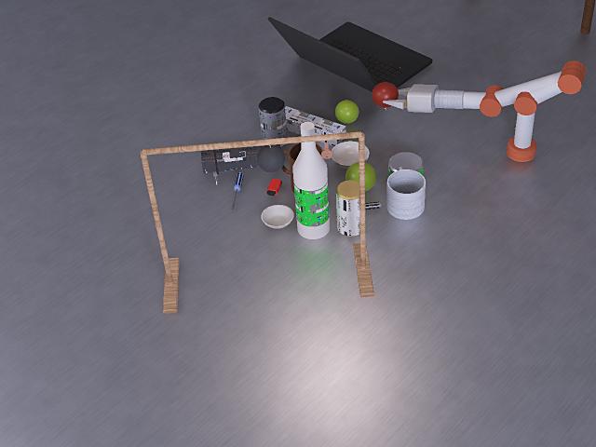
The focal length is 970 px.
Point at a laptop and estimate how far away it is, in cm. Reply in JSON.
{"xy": [360, 45], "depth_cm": 280.4}
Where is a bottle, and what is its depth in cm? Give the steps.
Pixel: (311, 189)
Edges: (294, 191), (327, 189)
Span in pixels = √((327 − 294)² + (191 − 189)²) = 33 px
True span ≈ 7.3 cm
Distance = focal length × true span / span in pixels = 970 × 7.3 / 33 = 214.6 cm
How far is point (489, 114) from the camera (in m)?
2.380
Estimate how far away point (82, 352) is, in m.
2.045
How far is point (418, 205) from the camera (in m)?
2.263
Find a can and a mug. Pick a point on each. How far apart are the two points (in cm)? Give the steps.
Can: at (273, 118), depth ≈ 242.9 cm
Mug: at (406, 194), depth ≈ 223.0 cm
Offset in the image plane ≈ 36.6 cm
Depth offset = 242.9 − 223.0 = 19.9 cm
Straight-line distance = √(offset in the image plane² + depth offset²) = √(36.6² + 19.9²) = 41.7 cm
